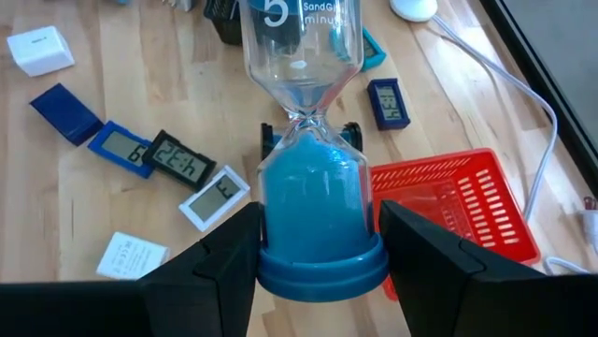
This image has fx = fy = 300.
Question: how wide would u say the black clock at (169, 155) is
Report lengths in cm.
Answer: I'd say 3.2cm.

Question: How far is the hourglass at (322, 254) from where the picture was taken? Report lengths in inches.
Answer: Maybe 3.2in.

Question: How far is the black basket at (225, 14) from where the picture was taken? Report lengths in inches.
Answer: The camera is 13.0in from the black basket at (225, 14).

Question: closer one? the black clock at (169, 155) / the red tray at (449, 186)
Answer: I'd say the black clock.

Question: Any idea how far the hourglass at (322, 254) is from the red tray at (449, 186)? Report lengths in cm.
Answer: Approximately 30.8cm.

